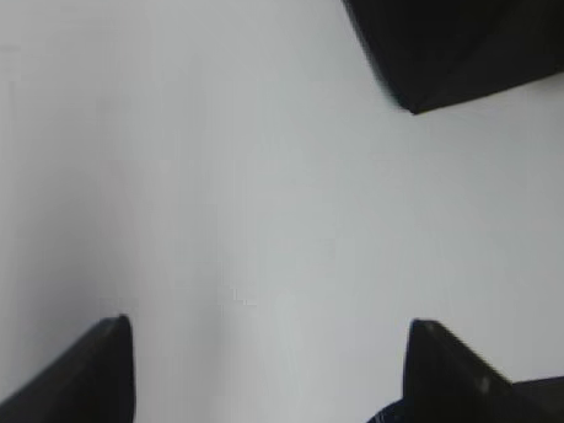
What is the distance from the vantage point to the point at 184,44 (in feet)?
1.108

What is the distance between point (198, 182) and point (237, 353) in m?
0.092

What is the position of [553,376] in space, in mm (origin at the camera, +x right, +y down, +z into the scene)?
(138, 84, 316)

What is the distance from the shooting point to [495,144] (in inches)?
13.35

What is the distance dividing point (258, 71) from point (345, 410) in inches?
7.32

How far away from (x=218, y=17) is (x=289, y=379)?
0.202m

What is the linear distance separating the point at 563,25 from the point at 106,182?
0.794 feet

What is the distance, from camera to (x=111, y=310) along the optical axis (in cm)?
30.7

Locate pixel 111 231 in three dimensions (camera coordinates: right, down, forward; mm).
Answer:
(-90, 11, 314)

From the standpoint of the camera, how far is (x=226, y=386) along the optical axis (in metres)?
0.303

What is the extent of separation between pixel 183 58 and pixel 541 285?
0.229 m

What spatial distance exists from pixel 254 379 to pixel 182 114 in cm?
14.6

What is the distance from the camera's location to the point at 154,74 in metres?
0.333

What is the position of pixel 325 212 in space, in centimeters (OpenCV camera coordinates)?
(2.3, 0.0, 32.5)

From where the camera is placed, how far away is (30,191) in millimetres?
315

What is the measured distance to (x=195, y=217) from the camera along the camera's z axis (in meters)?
0.319

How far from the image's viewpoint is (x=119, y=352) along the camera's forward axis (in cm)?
10.7

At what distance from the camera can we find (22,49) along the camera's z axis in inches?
12.99
